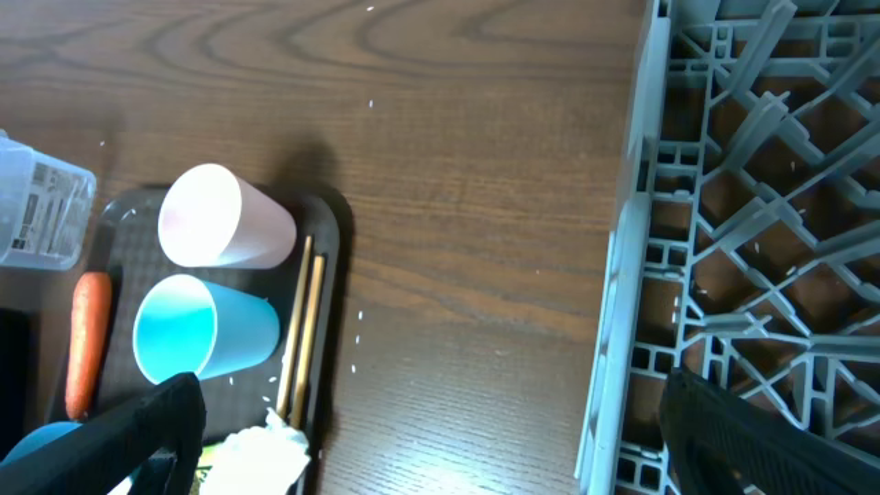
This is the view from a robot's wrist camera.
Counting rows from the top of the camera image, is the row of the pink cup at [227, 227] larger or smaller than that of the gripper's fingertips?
smaller
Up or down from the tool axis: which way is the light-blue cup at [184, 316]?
down
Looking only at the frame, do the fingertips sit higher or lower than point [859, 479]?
higher
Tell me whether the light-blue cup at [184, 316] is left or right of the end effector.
left
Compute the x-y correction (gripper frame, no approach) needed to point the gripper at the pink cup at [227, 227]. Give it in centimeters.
left: 15.1 cm; down: 5.0 cm
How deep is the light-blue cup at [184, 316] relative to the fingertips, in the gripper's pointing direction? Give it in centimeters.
21.8 cm
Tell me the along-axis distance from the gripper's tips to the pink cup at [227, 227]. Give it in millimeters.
224 mm
